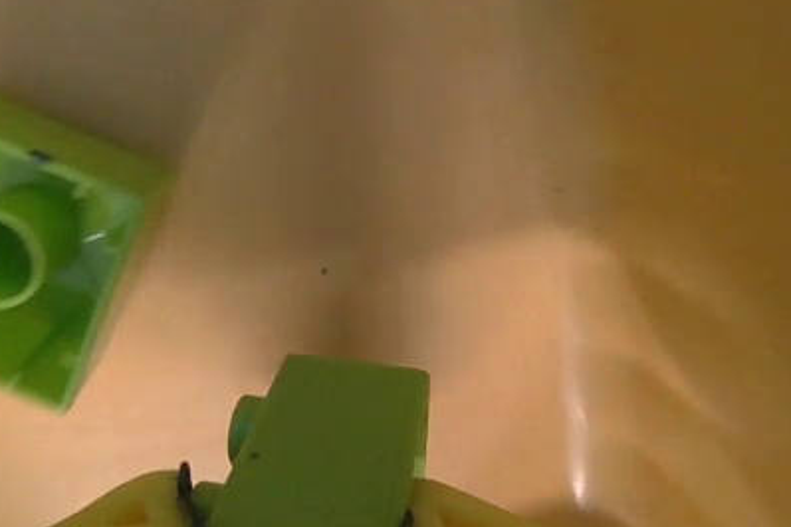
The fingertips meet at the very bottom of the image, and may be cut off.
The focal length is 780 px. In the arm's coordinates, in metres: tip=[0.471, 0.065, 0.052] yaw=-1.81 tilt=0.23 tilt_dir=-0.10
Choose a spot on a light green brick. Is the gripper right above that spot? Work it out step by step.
Light green brick: pixel (324, 446)
Where the gripper would land: (301, 523)
Error right in the image ≈ 0.003 m
Error up in the image ≈ 0.013 m
Image right, in the arm's axes = (cos(yaw), sin(yaw)) = (cos(-1.81), sin(-1.81)) = (-0.237, -0.972)
Image up, in the arm's axes = (-sin(yaw), cos(yaw)) = (0.972, -0.237)
Move = error right * image right + error up * image up = 0.003 * (-0.237, -0.972) + 0.013 * (0.972, -0.237) = (0.012, -0.006) m
Goal = tip + move = (0.471, 0.065) + (0.012, -0.006) = (0.483, 0.059) m
Length of the move = sqrt(0.012^2 + (-0.006)^2) = 0.013 m
Lined up (within 0.02 m)? 0.013 < 0.02, so yes
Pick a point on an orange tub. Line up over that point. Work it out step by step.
Orange tub: pixel (605, 50)
Where the gripper would land: (301, 523)
Error right in the image ≈ 0.041 m
Error up in the image ≈ 0.055 m
Image right, in the arm's axes = (cos(yaw), sin(yaw)) = (cos(-1.81), sin(-1.81)) = (-0.237, -0.972)
Image up, in the arm's axes = (-sin(yaw), cos(yaw)) = (0.972, -0.237)
Move = error right * image right + error up * image up = 0.041 * (-0.237, -0.972) + 0.055 * (0.972, -0.237) = (0.044, -0.053) m
Goal = tip + move = (0.471, 0.065) + (0.044, -0.053) = (0.515, 0.012) m
Length of the move = sqrt(0.044^2 + (-0.053)^2) = 0.069 m
Already lined up (within 0.02 m)? 0.069 >= 0.02, so no
